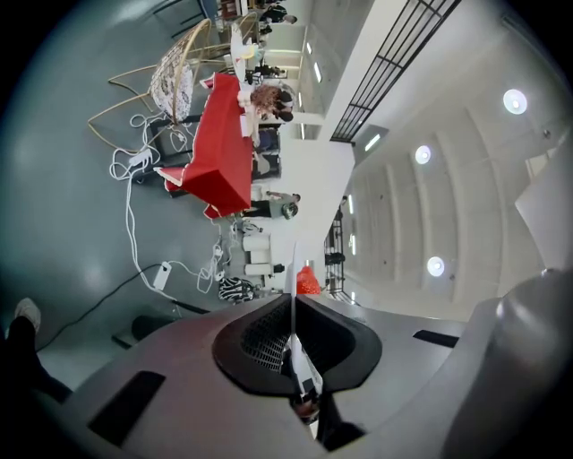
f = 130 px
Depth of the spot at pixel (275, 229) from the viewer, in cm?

around 368 cm

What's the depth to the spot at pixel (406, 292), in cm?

around 393 cm

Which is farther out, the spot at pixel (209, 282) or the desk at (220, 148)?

the spot at pixel (209, 282)

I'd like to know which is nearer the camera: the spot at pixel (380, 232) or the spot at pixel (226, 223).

the spot at pixel (226, 223)

